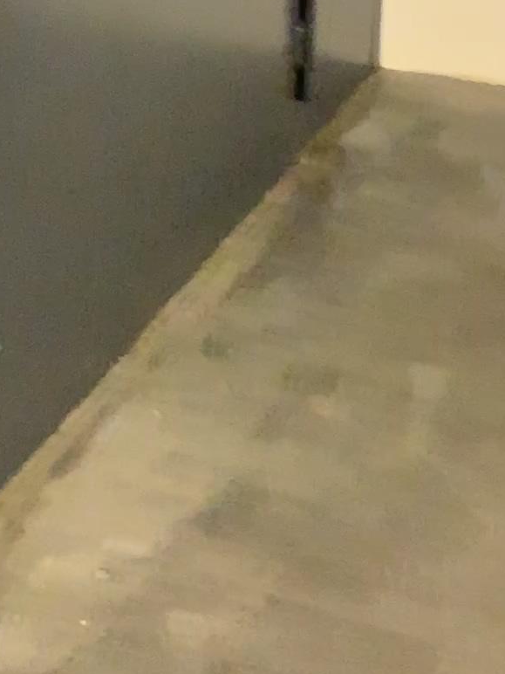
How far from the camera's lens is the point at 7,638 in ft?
6.83

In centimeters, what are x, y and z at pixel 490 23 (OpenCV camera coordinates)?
(65, -85, 379)

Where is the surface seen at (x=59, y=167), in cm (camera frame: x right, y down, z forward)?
(-33, -29, 237)

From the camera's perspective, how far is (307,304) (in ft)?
9.43

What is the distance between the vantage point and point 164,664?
205 cm

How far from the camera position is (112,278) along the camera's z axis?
2670 millimetres

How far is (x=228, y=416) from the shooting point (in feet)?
8.38

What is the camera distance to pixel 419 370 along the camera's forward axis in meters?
2.68

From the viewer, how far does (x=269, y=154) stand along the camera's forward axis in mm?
3346

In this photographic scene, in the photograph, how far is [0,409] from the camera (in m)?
2.36

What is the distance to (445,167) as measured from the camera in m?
3.42
